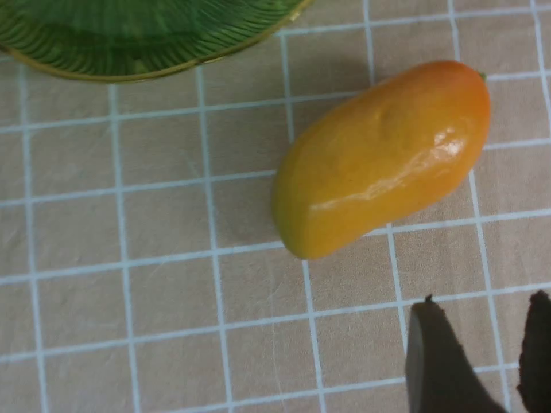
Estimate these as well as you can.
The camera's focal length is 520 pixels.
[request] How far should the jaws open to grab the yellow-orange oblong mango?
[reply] approx. 6.1 centimetres
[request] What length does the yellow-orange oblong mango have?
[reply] approx. 11.4 centimetres
